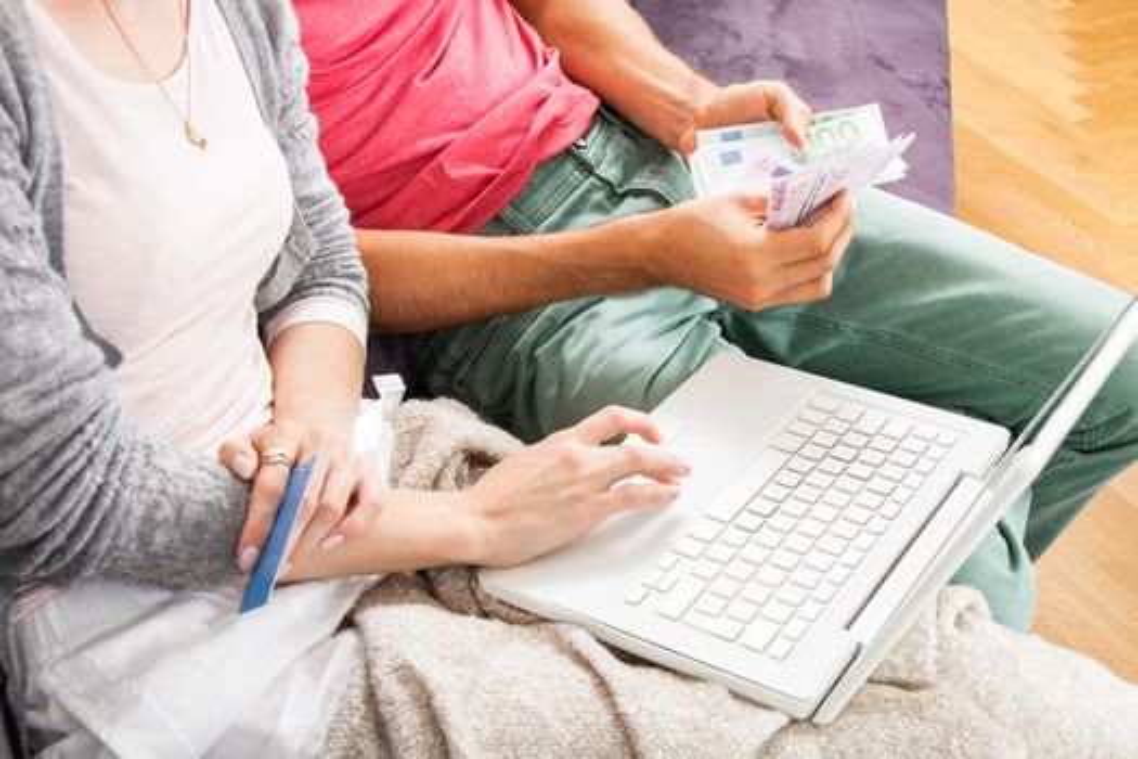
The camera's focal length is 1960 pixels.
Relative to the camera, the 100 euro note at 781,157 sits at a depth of 1.46m.
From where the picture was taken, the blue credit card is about 1.08m away.
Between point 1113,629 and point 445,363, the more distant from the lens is point 1113,629.
